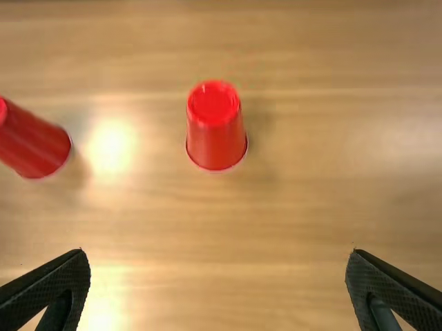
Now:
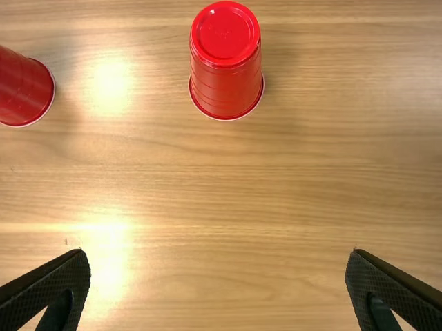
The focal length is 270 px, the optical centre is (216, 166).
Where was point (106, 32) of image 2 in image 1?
[118, 104]
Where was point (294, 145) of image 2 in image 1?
[276, 192]
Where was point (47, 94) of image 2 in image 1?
[63, 152]
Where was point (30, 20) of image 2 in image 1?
[57, 95]
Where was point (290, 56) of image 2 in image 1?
[268, 119]
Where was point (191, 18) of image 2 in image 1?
[186, 91]
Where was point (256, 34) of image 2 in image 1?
[236, 103]
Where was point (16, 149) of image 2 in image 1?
[31, 200]
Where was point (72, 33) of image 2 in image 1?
[89, 104]
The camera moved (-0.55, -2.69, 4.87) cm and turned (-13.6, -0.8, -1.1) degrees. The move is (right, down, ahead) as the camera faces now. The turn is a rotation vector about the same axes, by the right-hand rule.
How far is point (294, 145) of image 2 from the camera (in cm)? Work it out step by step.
Match in image 1: (276, 192)
Lens distortion: small
Corrected for the turn = (276, 192) rotated by (13.6, 0.8, 1.1) degrees = (280, 129)
Shift in y = 129 - 145 = -16 px
Pixels from centre = 129 - 166 = -37 px
Depth = (focal length * move down - pixels from centre * move ahead) / shift = (270 * (-2.69) - (-37) * 4.87) / (-16) = (-726.3 - (-180.19)) / (-16) = -546.11 / (-16) = 34.1 cm
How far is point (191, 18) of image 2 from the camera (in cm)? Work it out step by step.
Match in image 1: (186, 91)
Lens distortion: small
Corrected for the turn = (186, 91) rotated by (13.6, 0.8, 1.1) degrees = (189, 15)
Shift in y = 15 - 18 = -3 px, too small to triangulate
Depth by eye: about 35.8 cm
